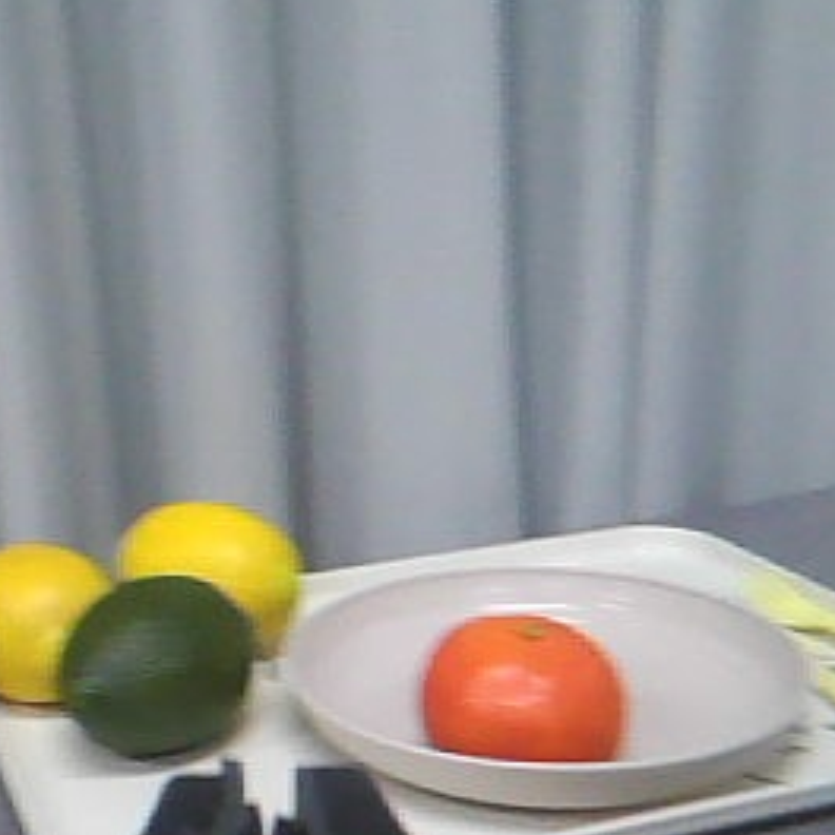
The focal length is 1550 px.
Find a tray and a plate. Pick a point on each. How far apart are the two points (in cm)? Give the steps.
Tray: at (83, 801), depth: about 55.6 cm
Plate: at (716, 681), depth: about 62.2 cm
Gap across the image: about 24.8 cm
Depth gap = 62.2 - 55.6 = 6.6 cm
Straight-line distance = sqrt(gap across the image^2 + depth gap^2) = sqrt(24.8^2 + 6.6^2) = 25.7 cm
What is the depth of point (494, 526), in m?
0.820
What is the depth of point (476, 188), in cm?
76.2
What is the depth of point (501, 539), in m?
0.825
